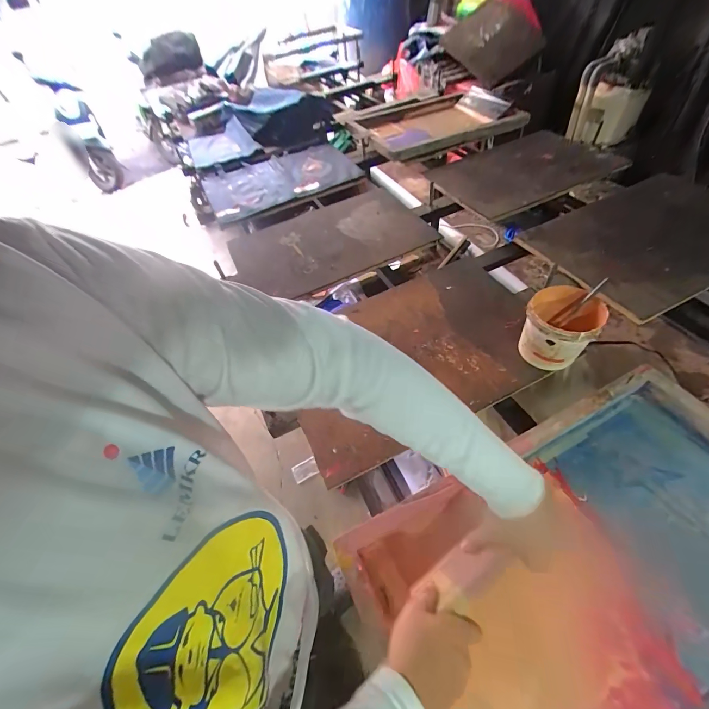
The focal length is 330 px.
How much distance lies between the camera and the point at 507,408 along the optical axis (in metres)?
0.712

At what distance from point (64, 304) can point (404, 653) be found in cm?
43.5

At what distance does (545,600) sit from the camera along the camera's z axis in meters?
0.445

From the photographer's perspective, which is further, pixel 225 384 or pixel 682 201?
pixel 682 201

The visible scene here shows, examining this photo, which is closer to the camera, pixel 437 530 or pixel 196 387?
pixel 196 387

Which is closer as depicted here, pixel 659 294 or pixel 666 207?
pixel 659 294

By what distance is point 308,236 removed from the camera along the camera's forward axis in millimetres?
1104

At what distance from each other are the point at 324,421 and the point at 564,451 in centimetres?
44.3

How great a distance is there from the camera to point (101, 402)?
7.31 inches

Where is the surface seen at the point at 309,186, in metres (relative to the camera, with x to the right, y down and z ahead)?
(-0.174, -0.654, 1.268)

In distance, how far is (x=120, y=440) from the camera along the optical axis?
0.636 ft

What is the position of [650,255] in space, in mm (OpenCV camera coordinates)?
(700, -235, 771)

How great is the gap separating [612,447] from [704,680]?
295 mm

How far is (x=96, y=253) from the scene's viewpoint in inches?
7.79

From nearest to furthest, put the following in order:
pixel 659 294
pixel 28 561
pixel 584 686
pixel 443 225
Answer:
pixel 28 561, pixel 584 686, pixel 659 294, pixel 443 225

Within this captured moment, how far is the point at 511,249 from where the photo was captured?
104.4cm

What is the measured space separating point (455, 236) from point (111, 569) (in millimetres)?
2451

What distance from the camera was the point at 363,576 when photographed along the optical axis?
46.5cm

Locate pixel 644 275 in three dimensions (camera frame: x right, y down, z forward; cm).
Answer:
(70.3, -19.2, 79.2)

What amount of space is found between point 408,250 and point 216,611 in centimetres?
94.2

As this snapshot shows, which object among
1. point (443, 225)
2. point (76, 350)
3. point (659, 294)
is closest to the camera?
point (76, 350)

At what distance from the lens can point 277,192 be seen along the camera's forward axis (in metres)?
1.276

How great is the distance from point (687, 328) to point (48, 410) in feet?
8.190
